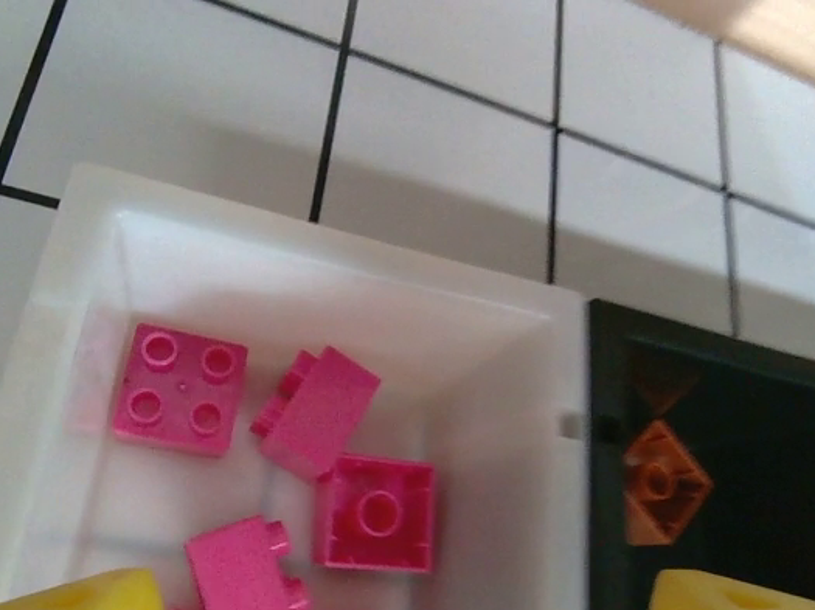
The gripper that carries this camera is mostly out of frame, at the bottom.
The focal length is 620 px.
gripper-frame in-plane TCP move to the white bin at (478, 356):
Right 2 centimetres, up 0 centimetres.
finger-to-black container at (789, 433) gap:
18 centimetres.
